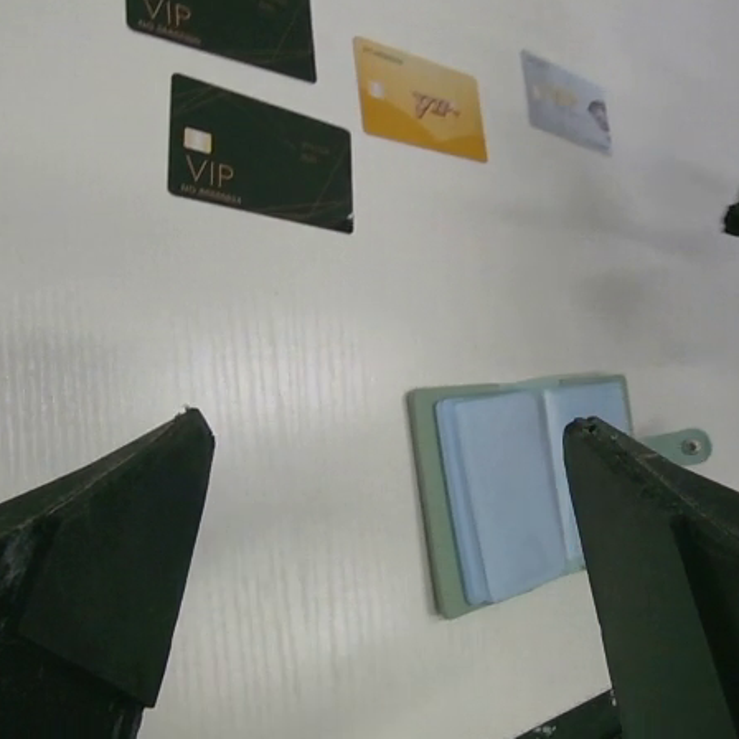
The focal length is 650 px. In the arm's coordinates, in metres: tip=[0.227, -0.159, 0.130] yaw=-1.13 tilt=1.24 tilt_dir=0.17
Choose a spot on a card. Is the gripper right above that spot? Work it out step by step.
Card: pixel (248, 154)
Going straight down, the gripper lands at: (206, 471)
Gap right in the image: about 0.006 m
Gap up in the image: about 0.133 m
Image right, in the arm's axes = (cos(yaw), sin(yaw)) = (cos(-1.13), sin(-1.13)) = (0.427, -0.904)
Image up, in the arm's axes = (-sin(yaw), cos(yaw)) = (0.904, 0.427)
Move = gap right * image right + gap up * image up = 0.006 * (0.427, -0.904) + 0.133 * (0.904, 0.427) = (0.123, 0.051) m
New position = tip + move = (0.227, -0.159) + (0.123, 0.051) = (0.350, -0.108) m
Length of the move = sqrt(0.123^2 + 0.051^2) = 0.133 m
Lined up (within 0.02 m)? 0.133 >= 0.02, so no
